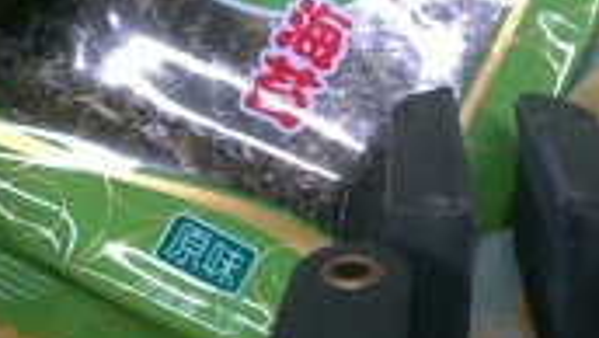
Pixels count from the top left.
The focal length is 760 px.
Q: is the green snack packet near 207,22 further away than 30cm from cam
Return a boolean.
A: False
Q: Is point 165,221 nearer than 30cm to the camera or not? Return a boolean.
A: True
Q: Looking at this photo, what's the depth of point 64,228?
A: About 12.6cm
Q: What's the distance to point 189,33 from the camera position?
A: About 13.5cm
Q: Along the viewing direction, how far away is point 249,318?
A: About 11.6cm
